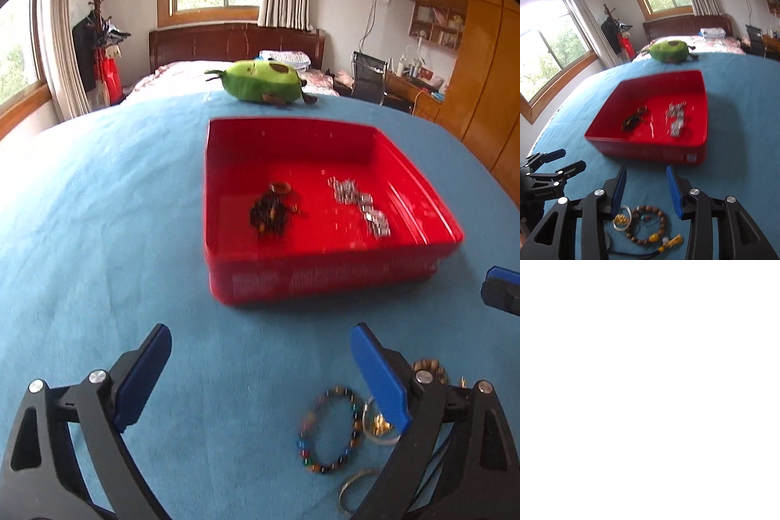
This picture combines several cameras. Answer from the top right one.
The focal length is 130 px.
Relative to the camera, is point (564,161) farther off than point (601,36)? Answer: no
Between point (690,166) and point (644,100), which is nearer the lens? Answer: point (690,166)
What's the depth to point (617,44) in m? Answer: 1.960
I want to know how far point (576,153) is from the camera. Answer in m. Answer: 0.334
